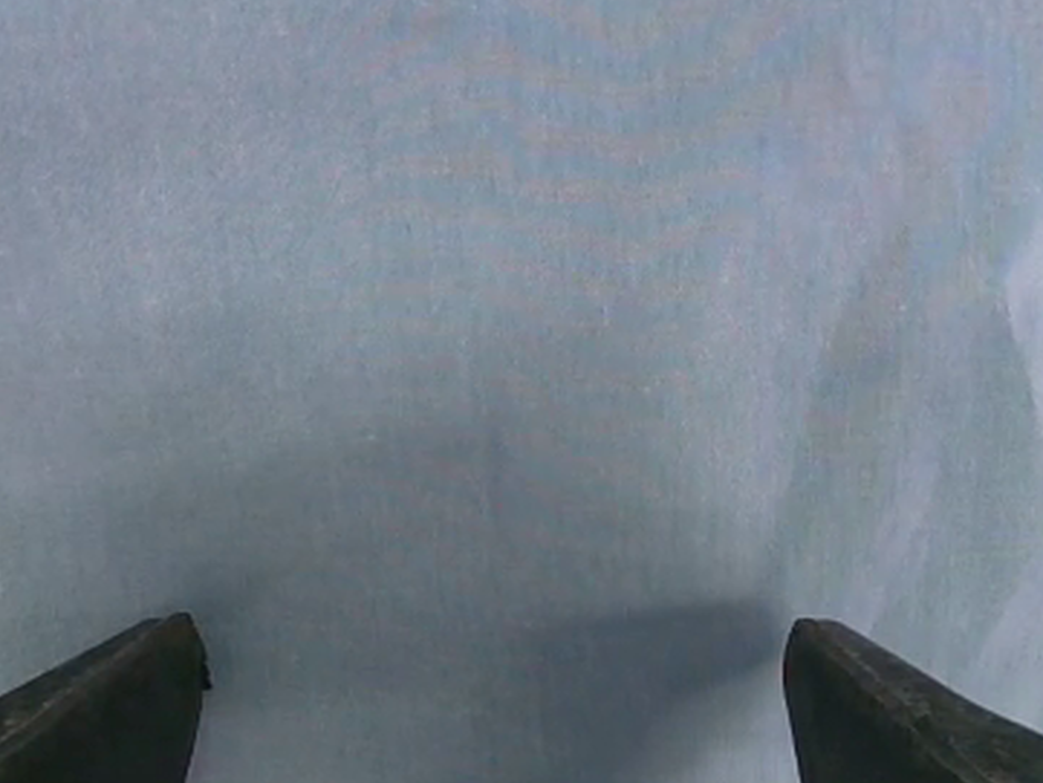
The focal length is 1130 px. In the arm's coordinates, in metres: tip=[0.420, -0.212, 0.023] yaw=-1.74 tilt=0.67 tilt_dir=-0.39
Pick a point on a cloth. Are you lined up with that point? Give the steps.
Cloth: at (509, 258)
Spot straight below the gripper: (481, 621)
Gap right in the picture: about 0.004 m
Gap up in the picture: about 0.049 m
Picture right, in the arm's axes = (cos(yaw), sin(yaw)) = (cos(-1.74), sin(-1.74)) = (-0.168, -0.986)
Picture up, in the arm's axes = (-sin(yaw), cos(yaw)) = (0.986, -0.168)
Move = gap right * picture right + gap up * picture up = 0.004 * (-0.168, -0.986) + 0.049 * (0.986, -0.168) = (0.048, -0.012) m
Target = tip + move = (0.420, -0.212) + (0.048, -0.012) = (0.468, -0.224) m
Length of the move = sqrt(0.048^2 + (-0.012)^2) = 0.049 m
Lined up (within 0.02 m)? 0.049 >= 0.02, so no
